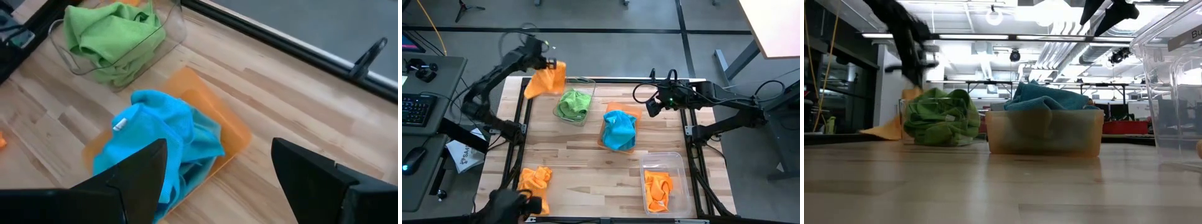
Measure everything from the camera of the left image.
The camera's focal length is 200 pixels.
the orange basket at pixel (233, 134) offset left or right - 4.9 cm to the right
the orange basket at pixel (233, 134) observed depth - 39.3 cm
